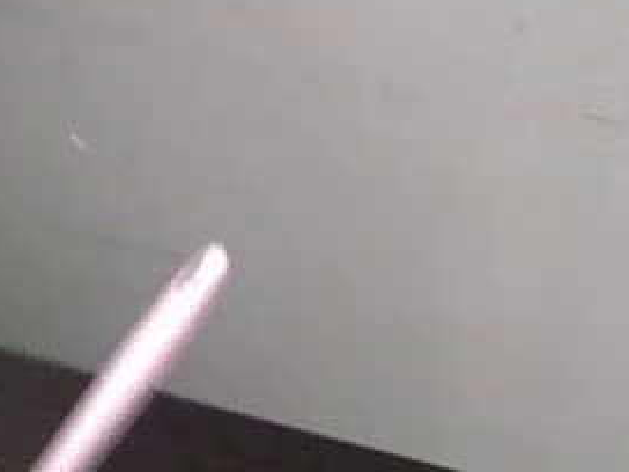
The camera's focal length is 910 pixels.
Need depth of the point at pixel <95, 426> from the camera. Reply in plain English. Somewhere near 23.2 cm.
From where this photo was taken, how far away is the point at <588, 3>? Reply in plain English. The camera is 68.5 cm from the point at <588, 3>.
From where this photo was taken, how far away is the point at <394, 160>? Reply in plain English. The point at <394, 160> sits about 74.8 cm away.
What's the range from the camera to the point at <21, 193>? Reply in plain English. 81.9 cm, roughly.
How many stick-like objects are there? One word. One
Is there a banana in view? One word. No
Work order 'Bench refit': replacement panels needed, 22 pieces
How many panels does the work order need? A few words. 22 pieces
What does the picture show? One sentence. A blurry, pale pinkish stick-like object reaches in from the lower left over a plain light grey surface with a dark area along the bottom.
